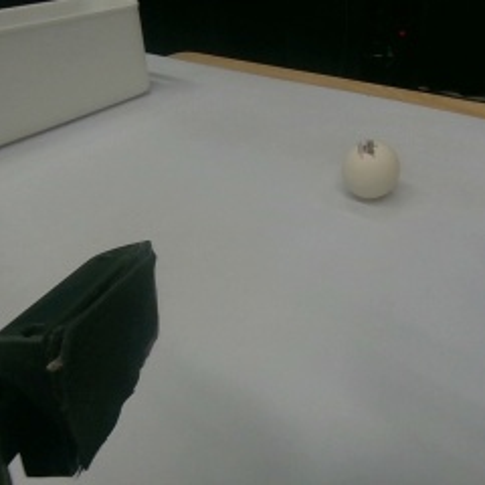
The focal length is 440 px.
[request] gripper aperture needed for the white table tennis ball at pixel 372,166 (centimetres)? No need to be exact. Format: JSON
[reply] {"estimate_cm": 4}
[request] Find the depth of the white table tennis ball at pixel 372,166. [centimetres] No need to be exact. Format: JSON
[reply] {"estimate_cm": 29}
